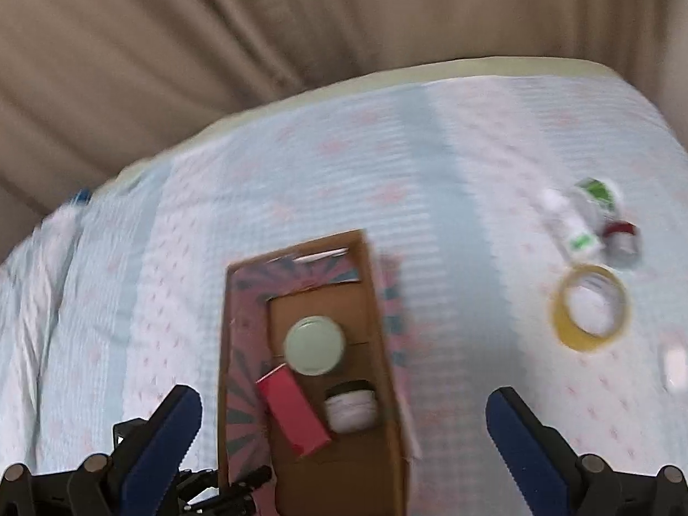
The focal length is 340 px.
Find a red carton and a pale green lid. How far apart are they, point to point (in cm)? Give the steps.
Red carton: at (294, 414), depth: about 34.7 cm
Pale green lid: at (314, 346), depth: about 36.8 cm
Offset across the image: about 7.5 cm
Depth offset = 36.8 - 34.7 = 2.1 cm
Total distance = sqrt(offset across the image^2 + depth offset^2) = sqrt(7.5^2 + 2.1^2) = 7.8 cm
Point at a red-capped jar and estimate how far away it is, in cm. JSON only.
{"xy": [622, 240], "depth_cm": 29.9}
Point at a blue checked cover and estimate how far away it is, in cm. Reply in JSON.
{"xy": [479, 166], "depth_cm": 44.7}
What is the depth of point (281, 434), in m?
0.370
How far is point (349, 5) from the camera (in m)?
0.529
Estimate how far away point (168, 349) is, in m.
0.479
